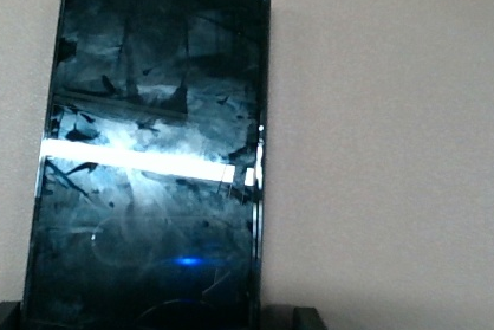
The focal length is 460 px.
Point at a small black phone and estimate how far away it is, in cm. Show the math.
Position in the image: (138, 325)
Edges: (36, 204), (261, 215)
Size in pixels = √((261 − 36)² + (215 − 204)²) = 225 px
Actual size ≈ 7.2 cm
Distance = focal length × actual size ÷ size in pixels = 460 × 7.2 ÷ 225 = 14.7 cm
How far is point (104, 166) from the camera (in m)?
0.15
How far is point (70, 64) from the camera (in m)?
0.15
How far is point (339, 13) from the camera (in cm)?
17.0
